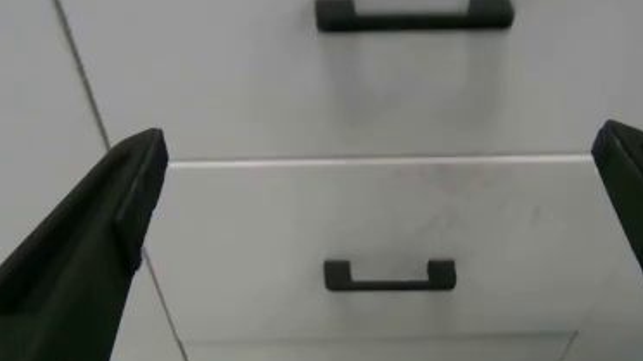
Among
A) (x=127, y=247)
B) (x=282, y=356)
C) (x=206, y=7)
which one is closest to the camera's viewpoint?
(x=127, y=247)

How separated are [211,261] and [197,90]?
6.12 inches

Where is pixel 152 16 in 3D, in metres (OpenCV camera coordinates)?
(-0.087, -0.085, 0.293)

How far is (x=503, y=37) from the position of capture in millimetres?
298

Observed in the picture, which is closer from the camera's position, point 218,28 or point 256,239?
point 218,28

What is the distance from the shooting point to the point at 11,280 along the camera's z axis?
0.084 meters

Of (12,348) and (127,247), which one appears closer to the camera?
(12,348)

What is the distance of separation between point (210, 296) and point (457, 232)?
0.674ft

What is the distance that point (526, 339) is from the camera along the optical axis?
501mm

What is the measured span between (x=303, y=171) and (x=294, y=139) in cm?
2.7

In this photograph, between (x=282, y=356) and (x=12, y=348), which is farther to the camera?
(x=282, y=356)

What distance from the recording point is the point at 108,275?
3.85 inches

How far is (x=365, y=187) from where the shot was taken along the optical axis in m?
0.376

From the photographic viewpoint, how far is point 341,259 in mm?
428

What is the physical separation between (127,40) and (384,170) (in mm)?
171

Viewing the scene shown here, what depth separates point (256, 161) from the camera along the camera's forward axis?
0.363 meters

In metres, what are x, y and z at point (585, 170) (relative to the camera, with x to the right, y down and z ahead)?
(0.172, -0.007, 0.358)

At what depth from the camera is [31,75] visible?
0.318 m

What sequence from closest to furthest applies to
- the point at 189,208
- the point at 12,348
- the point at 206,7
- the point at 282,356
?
the point at 12,348
the point at 206,7
the point at 189,208
the point at 282,356

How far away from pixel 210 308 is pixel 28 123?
0.209 metres

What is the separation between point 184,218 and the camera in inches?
15.68

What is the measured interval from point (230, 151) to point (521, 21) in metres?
0.187

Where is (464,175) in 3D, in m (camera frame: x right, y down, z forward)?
(0.094, -0.003, 0.366)
